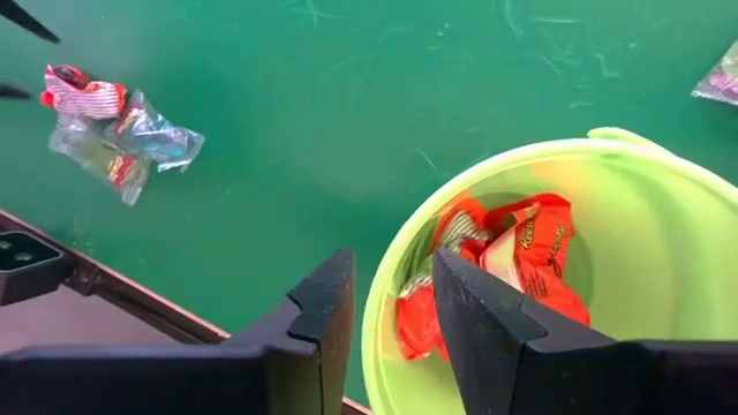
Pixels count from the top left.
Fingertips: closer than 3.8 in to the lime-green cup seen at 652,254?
no
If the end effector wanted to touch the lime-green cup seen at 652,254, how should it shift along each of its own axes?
right by 4.9 in / down by 1.1 in / forward by 2.4 in
